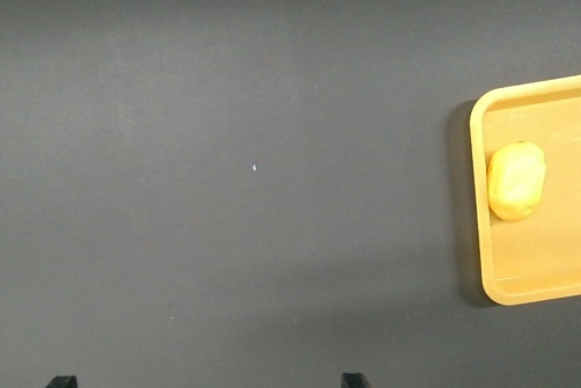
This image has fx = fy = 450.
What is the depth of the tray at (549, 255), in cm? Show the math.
Physical size ~ 26.4 cm
Edges: (537, 82), (551, 298)
Size in the image = sqrt((551 - 537)**2 + (298 - 82)**2) = 216 px
Distance = focal length * physical size / size in the image = 450 * 26.4 / 216 = 55.0 cm
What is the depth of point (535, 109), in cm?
53.8
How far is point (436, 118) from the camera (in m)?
0.55
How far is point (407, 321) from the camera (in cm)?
58.4
